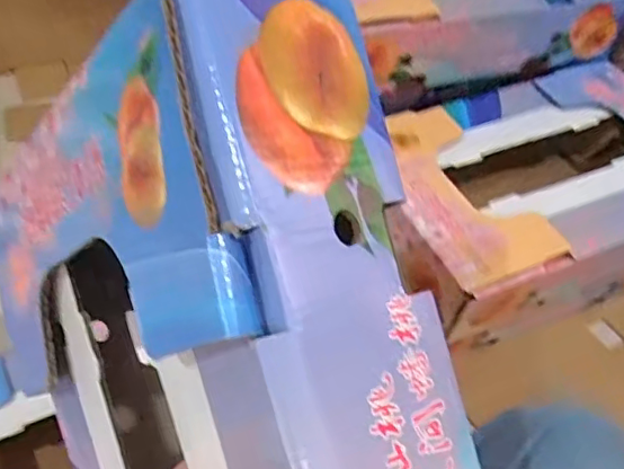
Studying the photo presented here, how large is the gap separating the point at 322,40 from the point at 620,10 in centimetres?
67.6

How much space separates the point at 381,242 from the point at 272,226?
5.4 centimetres

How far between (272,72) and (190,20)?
3.4 centimetres

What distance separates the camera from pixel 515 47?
2.602 ft

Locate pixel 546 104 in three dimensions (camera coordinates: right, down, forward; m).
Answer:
(0.281, -0.150, 0.794)

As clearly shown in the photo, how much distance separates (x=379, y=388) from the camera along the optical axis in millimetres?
232

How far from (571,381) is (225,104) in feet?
2.26

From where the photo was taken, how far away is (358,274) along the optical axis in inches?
9.50

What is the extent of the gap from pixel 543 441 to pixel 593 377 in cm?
41.6

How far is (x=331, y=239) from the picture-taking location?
23.7 cm

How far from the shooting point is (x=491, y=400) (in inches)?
29.50

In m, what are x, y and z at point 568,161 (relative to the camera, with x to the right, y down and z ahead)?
(0.314, -0.084, 0.802)

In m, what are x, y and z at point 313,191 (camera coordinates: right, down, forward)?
(0.001, -0.015, 0.238)

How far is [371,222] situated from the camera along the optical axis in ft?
0.84

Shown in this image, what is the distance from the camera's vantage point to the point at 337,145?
25.3 centimetres

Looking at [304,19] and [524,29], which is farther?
[524,29]

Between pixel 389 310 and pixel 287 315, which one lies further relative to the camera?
pixel 389 310

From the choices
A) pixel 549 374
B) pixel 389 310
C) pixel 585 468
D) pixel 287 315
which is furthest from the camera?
pixel 549 374

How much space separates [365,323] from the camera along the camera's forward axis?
0.777 ft

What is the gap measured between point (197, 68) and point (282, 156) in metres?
0.04

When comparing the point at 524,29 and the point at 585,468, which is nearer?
the point at 585,468

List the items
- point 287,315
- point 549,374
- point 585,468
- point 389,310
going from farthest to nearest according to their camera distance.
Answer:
point 549,374 > point 585,468 > point 389,310 > point 287,315

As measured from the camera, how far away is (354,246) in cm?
24.6
